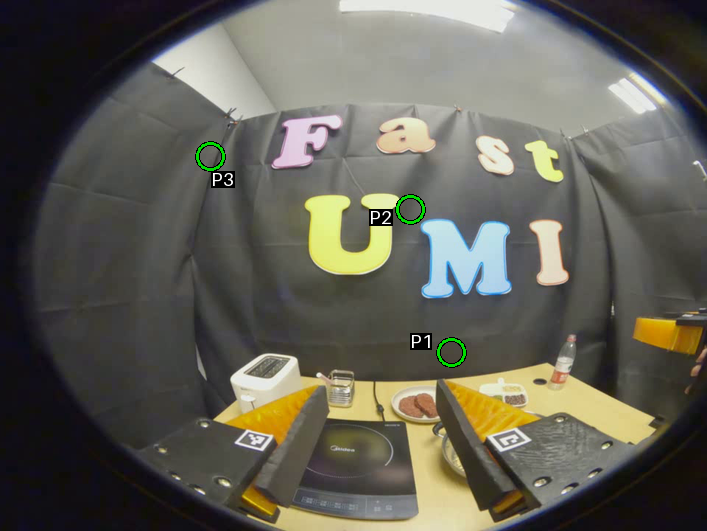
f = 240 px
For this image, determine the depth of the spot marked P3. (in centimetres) 95.4 cm.
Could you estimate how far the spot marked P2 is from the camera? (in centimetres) 89.8 cm.
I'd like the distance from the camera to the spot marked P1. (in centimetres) 86.4 cm.
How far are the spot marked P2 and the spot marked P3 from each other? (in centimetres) 108.2 cm.
